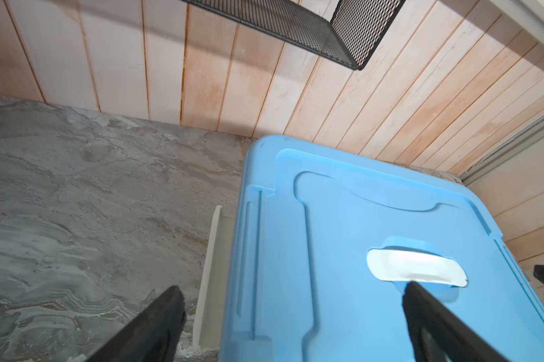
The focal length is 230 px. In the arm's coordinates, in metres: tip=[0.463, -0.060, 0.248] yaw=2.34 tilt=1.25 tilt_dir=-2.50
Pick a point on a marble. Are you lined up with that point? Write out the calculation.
Marble: at (100, 190)
Going straight down, the gripper lands at: (253, 326)
Error right in the image ≈ -0.187 m
Error up in the image ≈ 0.164 m
Image right, in the arm's axes = (cos(yaw), sin(yaw)) = (cos(2.34), sin(2.34)) = (-0.696, 0.718)
Image up, in the arm's axes = (-sin(yaw), cos(yaw)) = (-0.718, -0.696)
Move = error right × image right + error up × image up = -0.187 × (-0.696, 0.718) + 0.164 × (-0.718, -0.696) = (0.012, -0.248) m
New position = tip + move = (0.463, -0.060) + (0.012, -0.248) = (0.475, -0.308) m
Distance to move = √(0.012² + (-0.248)²) = 0.248 m
Lined up (within 0.02 m)? 0.248 ≥ 0.02, so no
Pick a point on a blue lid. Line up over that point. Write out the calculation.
Blue lid: at (329, 204)
Going straight down, the gripper lands at: (253, 326)
Error right in the image ≈ 0.061 m
Error up in the image ≈ 0.094 m
Image right, in the arm's axes = (cos(yaw), sin(yaw)) = (cos(2.34), sin(2.34)) = (-0.696, 0.718)
Image up, in the arm's axes = (-sin(yaw), cos(yaw)) = (-0.718, -0.696)
Move = error right × image right + error up × image up = 0.061 × (-0.696, 0.718) + 0.094 × (-0.718, -0.696) = (-0.110, -0.022) m
New position = tip + move = (0.463, -0.060) + (-0.110, -0.022) = (0.353, -0.082) m
Distance to move = √((-0.110)² + (-0.022)²) = 0.112 m
Lined up before moving (within 0.02 m)? 0.112 ≥ 0.02, so no
